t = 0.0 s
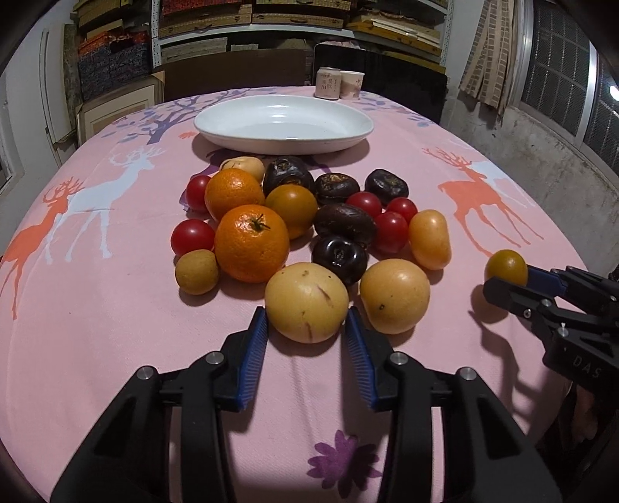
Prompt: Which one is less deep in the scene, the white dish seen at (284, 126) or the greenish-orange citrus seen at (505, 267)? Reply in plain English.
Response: The greenish-orange citrus is closer.

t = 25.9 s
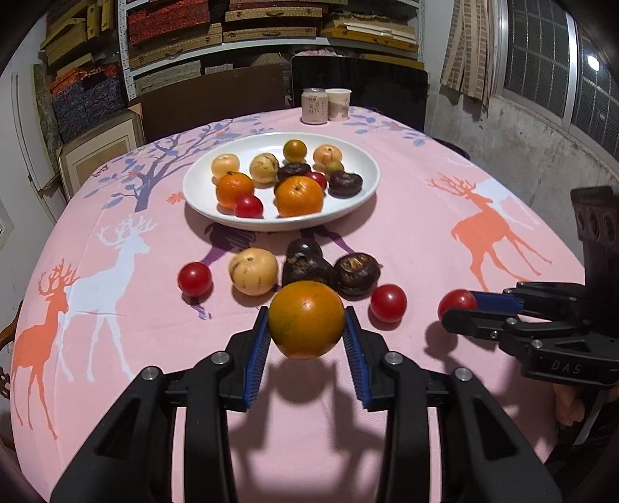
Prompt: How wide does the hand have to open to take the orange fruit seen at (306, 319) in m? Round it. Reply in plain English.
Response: I'd say 0.04 metres.

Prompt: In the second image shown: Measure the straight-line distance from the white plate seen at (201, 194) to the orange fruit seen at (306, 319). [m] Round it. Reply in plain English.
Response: That's roughly 0.25 metres.

